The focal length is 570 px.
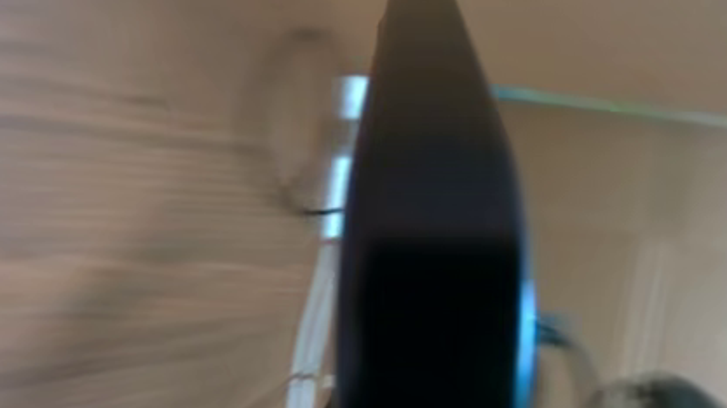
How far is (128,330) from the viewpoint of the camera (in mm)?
449

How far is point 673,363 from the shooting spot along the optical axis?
3.142 feet

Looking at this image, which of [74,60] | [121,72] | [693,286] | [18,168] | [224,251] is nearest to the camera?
[18,168]

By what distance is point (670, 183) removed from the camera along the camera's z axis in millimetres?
991

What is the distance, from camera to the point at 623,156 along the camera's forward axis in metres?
1.022

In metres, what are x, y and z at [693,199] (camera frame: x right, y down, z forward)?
(0.585, -0.008, 0.975)

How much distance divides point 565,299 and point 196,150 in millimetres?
777

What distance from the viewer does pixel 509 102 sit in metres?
1.105

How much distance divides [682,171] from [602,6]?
0.466 m

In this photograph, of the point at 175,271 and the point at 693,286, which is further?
the point at 693,286

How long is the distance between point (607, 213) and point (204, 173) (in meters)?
0.781

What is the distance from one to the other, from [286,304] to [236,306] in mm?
113

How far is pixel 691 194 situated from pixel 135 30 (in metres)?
0.943

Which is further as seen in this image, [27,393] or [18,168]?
[27,393]

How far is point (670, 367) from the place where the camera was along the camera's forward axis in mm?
958

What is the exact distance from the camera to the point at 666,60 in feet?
2.548

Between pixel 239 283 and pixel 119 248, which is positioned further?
pixel 239 283

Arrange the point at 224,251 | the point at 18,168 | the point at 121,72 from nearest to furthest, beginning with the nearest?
the point at 18,168 < the point at 121,72 < the point at 224,251

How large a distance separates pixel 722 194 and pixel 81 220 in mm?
999

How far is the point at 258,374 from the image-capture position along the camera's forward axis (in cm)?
65.6

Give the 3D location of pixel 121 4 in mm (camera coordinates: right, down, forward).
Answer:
(-165, -136, 392)

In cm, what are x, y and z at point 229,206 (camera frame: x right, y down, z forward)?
(-12.8, 0.2, 55.1)

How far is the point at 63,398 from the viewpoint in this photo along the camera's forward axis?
1.310ft
